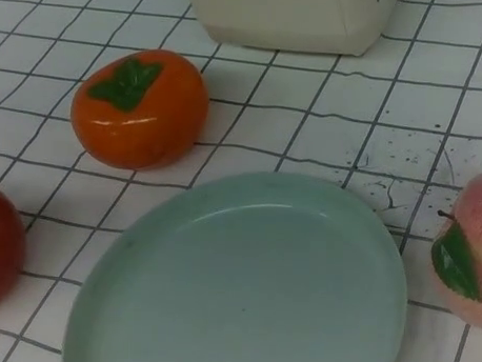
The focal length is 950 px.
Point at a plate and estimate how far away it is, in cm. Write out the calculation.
Position in the image: (242, 303)
Opposite edges: (76, 299), (406, 299)
Span in pixels = 406 - 76 = 330 px
Actual span ≈ 18.4 cm
Distance = focal length · actual span / span in pixels = 950 · 18.4 / 330 = 53.0 cm
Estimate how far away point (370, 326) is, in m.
0.488
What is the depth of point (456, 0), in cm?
67.5
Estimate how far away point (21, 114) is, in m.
0.706
